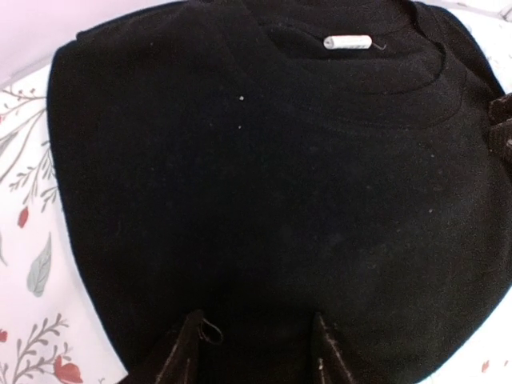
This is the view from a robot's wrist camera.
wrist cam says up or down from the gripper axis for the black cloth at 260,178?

Up

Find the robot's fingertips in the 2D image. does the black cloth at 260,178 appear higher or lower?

Higher

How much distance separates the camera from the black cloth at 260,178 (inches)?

3.9 inches

